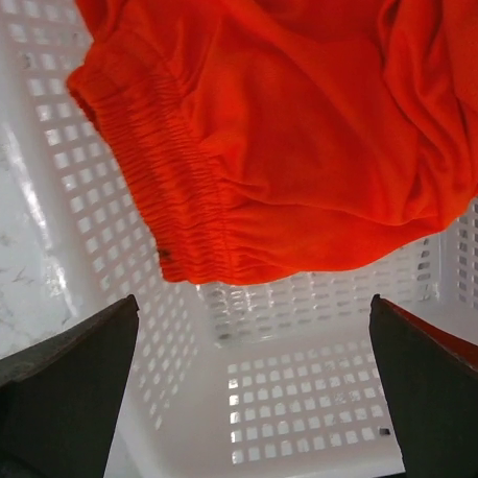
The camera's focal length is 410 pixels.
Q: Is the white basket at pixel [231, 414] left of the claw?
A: Yes.
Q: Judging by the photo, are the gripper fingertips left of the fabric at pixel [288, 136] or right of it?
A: left
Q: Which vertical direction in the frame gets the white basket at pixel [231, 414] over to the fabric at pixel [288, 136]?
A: up
